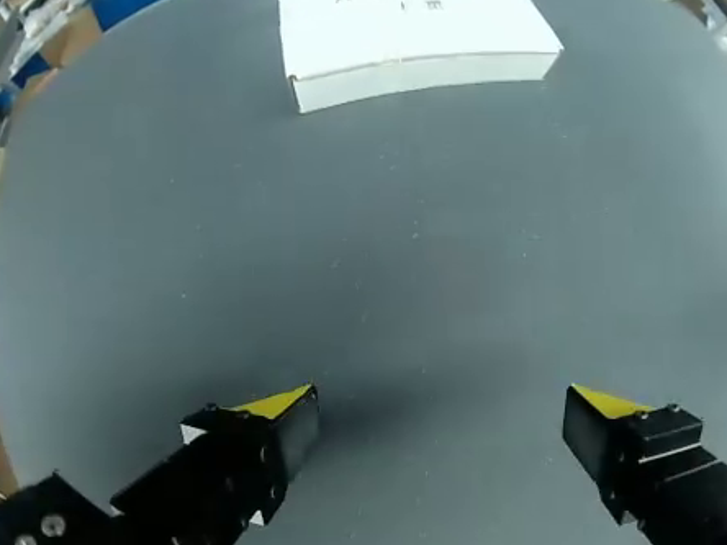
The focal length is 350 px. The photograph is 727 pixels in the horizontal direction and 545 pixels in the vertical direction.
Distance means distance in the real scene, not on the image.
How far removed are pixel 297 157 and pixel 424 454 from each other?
0.206 meters

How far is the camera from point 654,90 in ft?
0.754

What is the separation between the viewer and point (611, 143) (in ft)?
0.717

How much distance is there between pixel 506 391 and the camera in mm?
191

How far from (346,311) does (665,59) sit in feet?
1.546

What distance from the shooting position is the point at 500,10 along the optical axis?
20.3cm

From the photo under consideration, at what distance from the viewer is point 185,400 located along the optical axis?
0.198 m

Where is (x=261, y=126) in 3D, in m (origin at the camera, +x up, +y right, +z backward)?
(0.104, -0.079, -0.229)

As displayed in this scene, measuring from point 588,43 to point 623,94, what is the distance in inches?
2.76

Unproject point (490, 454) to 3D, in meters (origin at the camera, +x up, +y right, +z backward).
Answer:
(-0.115, 0.074, -0.184)

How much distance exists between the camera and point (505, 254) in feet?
0.676

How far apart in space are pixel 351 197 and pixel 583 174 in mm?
174

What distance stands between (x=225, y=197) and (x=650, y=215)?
1.075ft

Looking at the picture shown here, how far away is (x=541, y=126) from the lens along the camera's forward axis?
22.2cm

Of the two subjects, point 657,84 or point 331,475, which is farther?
point 657,84

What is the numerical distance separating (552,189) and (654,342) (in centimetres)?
14.6

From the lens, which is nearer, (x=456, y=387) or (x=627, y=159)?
(x=456, y=387)

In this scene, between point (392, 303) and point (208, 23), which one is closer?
point (392, 303)

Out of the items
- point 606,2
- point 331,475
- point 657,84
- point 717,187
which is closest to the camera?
point 331,475

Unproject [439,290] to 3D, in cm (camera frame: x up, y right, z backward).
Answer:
(-1.1, 4.6, -20.4)

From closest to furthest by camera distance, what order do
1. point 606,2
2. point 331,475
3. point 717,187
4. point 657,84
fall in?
point 331,475 → point 717,187 → point 657,84 → point 606,2

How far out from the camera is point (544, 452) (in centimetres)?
18.2

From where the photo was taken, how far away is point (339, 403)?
19.5 centimetres
